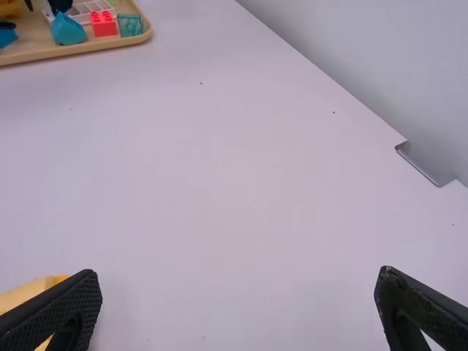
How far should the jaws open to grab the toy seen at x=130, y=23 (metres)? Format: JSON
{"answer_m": 0.033}
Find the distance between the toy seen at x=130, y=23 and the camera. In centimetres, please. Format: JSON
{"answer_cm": 41.0}
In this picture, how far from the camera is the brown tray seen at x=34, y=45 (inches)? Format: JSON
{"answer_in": 15.3}
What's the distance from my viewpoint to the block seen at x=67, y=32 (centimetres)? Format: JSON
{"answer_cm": 38.2}
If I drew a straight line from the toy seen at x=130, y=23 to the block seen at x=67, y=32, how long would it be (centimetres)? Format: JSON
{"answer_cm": 8.4}
